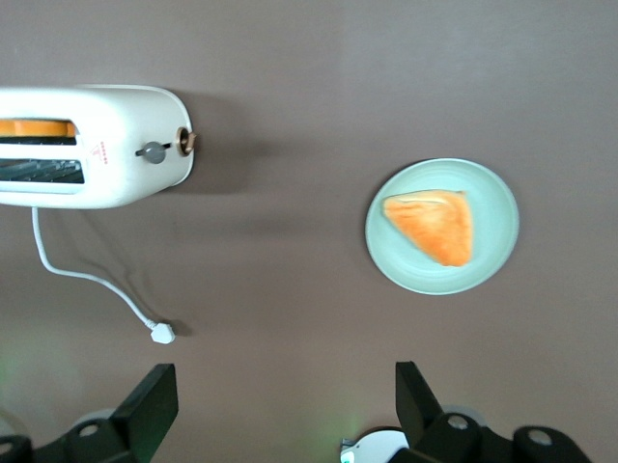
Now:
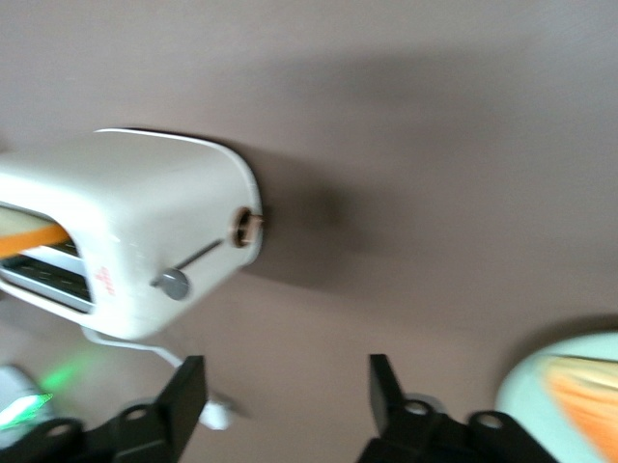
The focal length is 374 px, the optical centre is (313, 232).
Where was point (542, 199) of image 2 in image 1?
[362, 99]
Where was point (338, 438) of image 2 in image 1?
[267, 319]
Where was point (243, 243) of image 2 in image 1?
[187, 152]
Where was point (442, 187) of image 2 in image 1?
[309, 101]
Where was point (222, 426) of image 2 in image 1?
[172, 337]
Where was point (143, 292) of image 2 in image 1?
[131, 157]
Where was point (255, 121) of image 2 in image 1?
[184, 72]
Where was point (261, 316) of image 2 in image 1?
[197, 228]
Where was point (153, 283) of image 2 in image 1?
[138, 152]
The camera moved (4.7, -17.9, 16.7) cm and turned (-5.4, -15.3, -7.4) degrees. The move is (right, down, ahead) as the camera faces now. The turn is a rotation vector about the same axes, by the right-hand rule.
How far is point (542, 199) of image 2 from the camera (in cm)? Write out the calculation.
Same point in image 1: (362, 99)
Lens distortion: small
With the camera's turn undone = (362, 99) rotated by (5.4, 15.3, 7.4) degrees = (496, 60)
Disparity in y = 60 - 199 = -139 px
Pixels from centre = 60 - 232 = -172 px
Depth = (focal length × move down - pixels from centre × move ahead) / disparity = (374 × (-17.9) - (-172) × 16.7) / (-139) = (-6694.6 - (-2872.4)) / (-139) = -3822.2 / (-139) = 27.5 cm
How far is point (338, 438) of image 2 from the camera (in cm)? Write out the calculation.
Same point in image 1: (267, 319)
Lens distortion: small
With the camera's turn undone = (267, 319) rotated by (5.4, 15.3, 7.4) degrees = (359, 282)
Disparity in y = 282 - 438 = -156 px
Pixels from centre = 282 - 232 = 50 px
Depth = (focal length × move down - pixels from centre × move ahead) / disparity = (374 × (-17.9) - 50 × 16.7) / (-156) = (-6694.6 - 835) / (-156) = -7529.6 / (-156) = 48.3 cm
